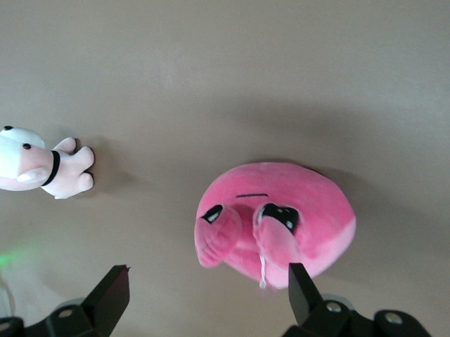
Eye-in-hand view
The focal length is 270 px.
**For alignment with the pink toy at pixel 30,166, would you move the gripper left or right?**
Left.

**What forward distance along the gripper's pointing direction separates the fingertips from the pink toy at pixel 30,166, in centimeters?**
30.1 centimeters.

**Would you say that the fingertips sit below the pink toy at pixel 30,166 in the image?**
Yes.

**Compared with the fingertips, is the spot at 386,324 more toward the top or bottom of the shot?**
Bottom.

